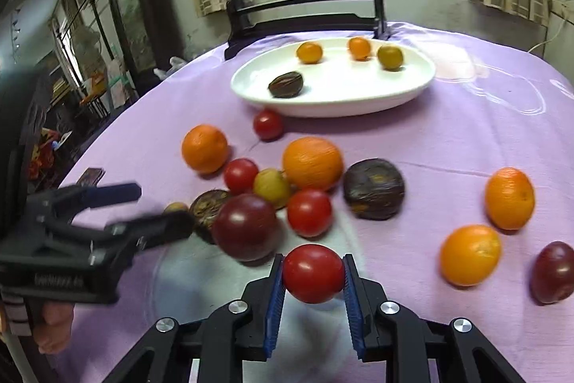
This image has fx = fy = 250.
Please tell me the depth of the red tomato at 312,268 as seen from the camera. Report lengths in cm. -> 10.4 centimeters or so.
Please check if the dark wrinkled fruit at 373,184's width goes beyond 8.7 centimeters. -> no
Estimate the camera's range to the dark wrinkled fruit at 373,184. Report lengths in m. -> Approximately 0.153 meters.
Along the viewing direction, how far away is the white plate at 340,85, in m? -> It's about 0.279 meters away.
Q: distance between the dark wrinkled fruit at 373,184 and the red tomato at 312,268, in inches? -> That's roughly 2.9 inches.
